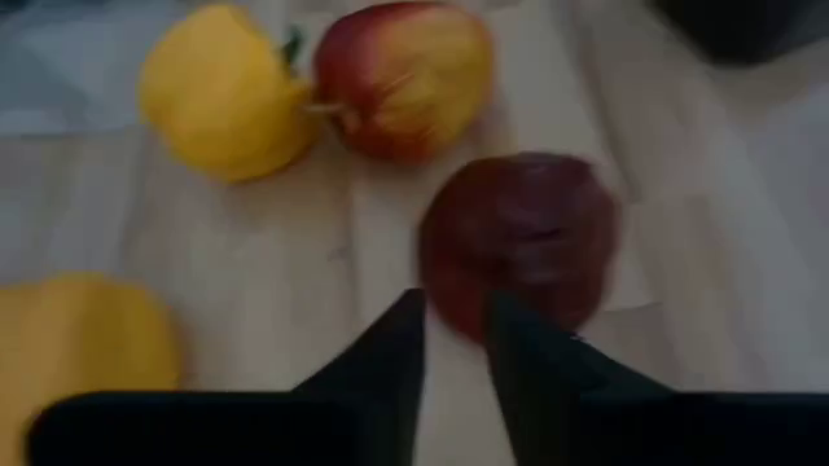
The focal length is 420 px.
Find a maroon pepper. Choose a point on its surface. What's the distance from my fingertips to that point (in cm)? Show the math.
Where the fingertips would meet: pixel (458, 307), depth ≈ 10.9 cm
Maroon pepper: pixel (520, 246), depth ≈ 12.8 cm
Forward = object depth − fingertip depth = 12.8 − 10.9 = 1.9 cm
Right of the fingertips ≈ 2.1 cm
Down from the fingertips ≈ -1.5 cm
Total distance = √(forward² + right² + down²) = √(1.9² + 2.1² + (-1.5)²) = 3.2 cm
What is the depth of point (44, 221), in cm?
24.7
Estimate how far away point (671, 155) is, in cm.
20.8
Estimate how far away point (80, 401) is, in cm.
3.5
